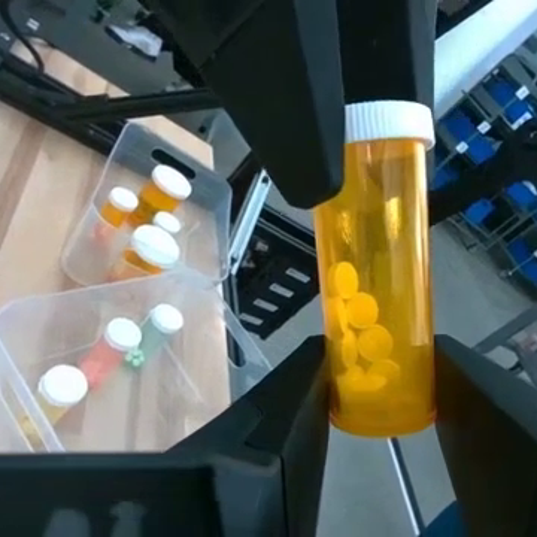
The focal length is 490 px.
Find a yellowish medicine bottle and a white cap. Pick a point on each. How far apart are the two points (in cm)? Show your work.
Yellowish medicine bottle: pixel (373, 218), depth: about 9.6 cm
White cap: pixel (379, 120), depth: about 9.2 cm
Offset across the image: about 1.8 cm
Depth offset = 9.6 - 9.2 = 0.4 cm
Distance = sqrt(offset across the image^2 + depth offset^2) = sqrt(1.8^2 + 0.4^2) = 1.8 cm
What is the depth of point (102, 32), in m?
2.095
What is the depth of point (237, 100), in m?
0.092
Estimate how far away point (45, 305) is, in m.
0.333
